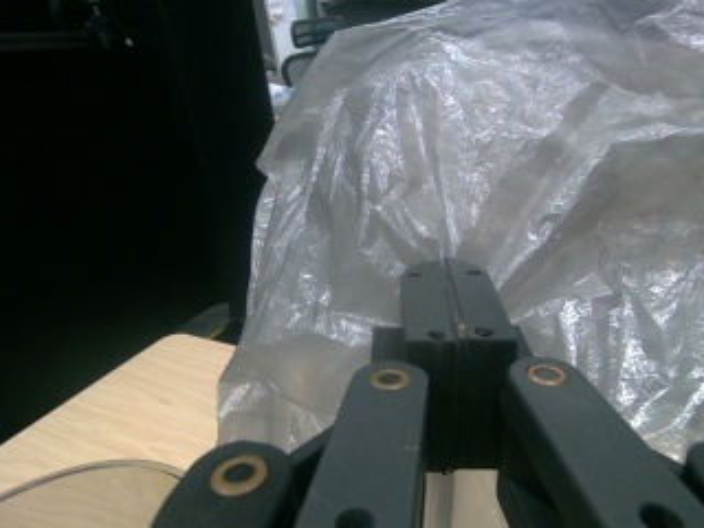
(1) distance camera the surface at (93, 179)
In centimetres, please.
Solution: 128.9
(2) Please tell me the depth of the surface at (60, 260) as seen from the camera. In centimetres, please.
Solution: 123.5
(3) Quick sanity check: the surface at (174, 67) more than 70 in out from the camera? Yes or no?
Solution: no
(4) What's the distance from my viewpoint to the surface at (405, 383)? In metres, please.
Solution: 0.068
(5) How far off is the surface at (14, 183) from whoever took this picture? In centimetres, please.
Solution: 114.1
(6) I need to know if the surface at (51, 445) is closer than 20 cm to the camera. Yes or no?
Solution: no
